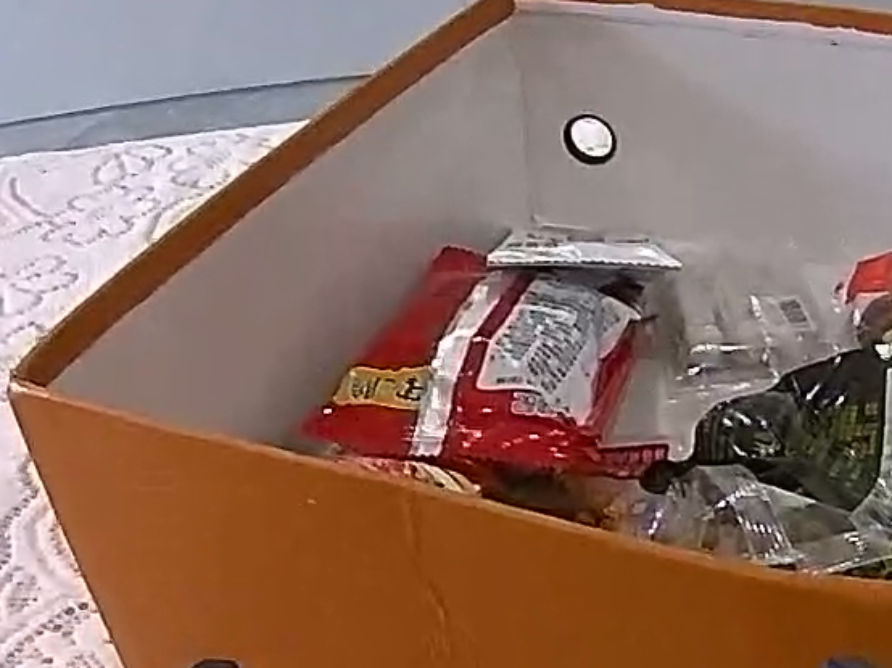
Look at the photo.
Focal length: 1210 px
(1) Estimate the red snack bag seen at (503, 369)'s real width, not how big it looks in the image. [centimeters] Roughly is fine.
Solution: I'd say 8 cm.
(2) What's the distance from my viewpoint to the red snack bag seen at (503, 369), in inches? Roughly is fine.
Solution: 14 in.
